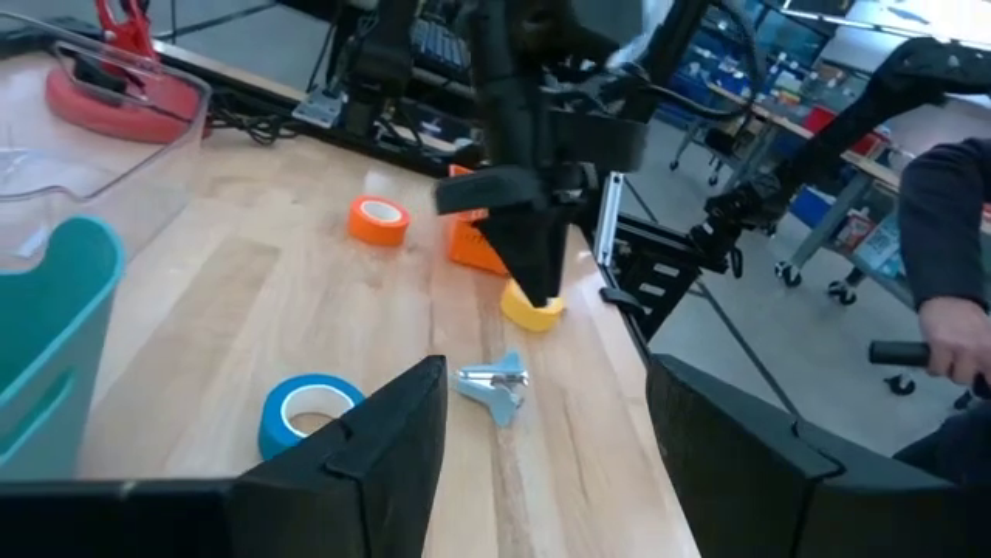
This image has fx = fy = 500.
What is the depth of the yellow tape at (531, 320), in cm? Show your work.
True size ≈ 5.6 cm
Edge pixels: (503, 299), (556, 318)
Apparent size = √((556 - 503)² + (318 - 299)²) = 56 px
Distance = focal length × true size / apparent size = 500 × 5.6 / 56 = 50.0 cm
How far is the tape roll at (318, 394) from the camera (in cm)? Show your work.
True size ≈ 5.6 cm
Edge pixels: (259, 432), (342, 379)
Apparent size = √((342 - 259)² + (432 - 379)²) = 98 px
Distance = focal length × true size / apparent size = 500 × 5.6 / 98 = 28.6 cm
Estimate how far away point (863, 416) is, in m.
2.417
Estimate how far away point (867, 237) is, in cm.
339.4
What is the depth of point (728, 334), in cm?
260.5
